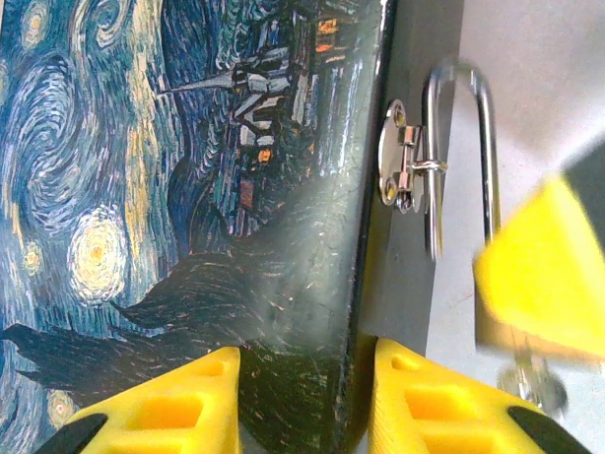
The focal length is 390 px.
Estimate the camera's range to pixel (547, 336). Give it in cm. Round it. Answer in a sentence. -> In this image, the depth of pixel (547, 336) is roughly 7 centimeters.
Estimate the camera's range to pixel (343, 324). Give it in cm. Round it. Answer in a sentence. -> In this image, the depth of pixel (343, 324) is roughly 8 centimeters.
Estimate the camera's range to pixel (368, 157). Give it in cm. Round it. Answer in a sentence. -> In this image, the depth of pixel (368, 157) is roughly 8 centimeters.
Estimate the camera's range to the key at (534, 379). Give it in cm. Round it. Answer in a sentence. -> In this image, the depth of the key at (534, 379) is roughly 13 centimeters.
Estimate the camera's range to pixel (140, 193). Give it in cm. Round it. Answer in a sentence. -> In this image, the depth of pixel (140, 193) is roughly 11 centimeters.
